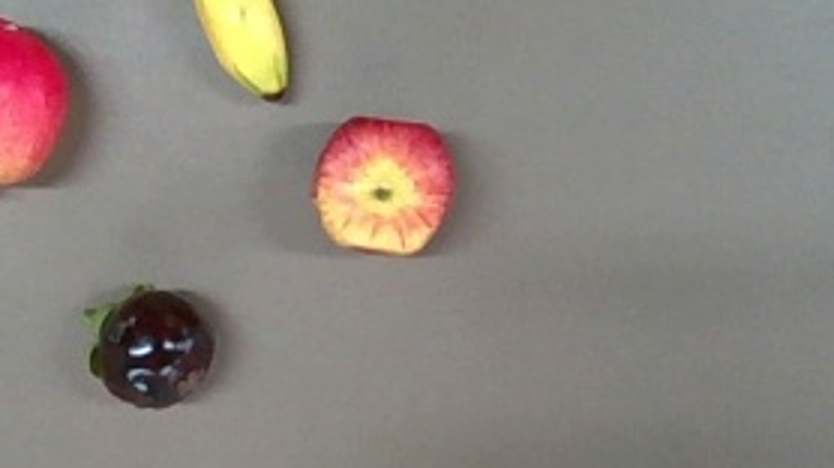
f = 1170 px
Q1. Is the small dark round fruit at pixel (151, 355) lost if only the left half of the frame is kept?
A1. no

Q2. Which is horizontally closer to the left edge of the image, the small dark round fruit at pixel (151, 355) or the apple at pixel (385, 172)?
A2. the small dark round fruit

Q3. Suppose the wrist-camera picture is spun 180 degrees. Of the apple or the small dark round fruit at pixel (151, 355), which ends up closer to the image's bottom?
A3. the apple

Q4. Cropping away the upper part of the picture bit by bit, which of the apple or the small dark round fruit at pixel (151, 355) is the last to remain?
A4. the small dark round fruit

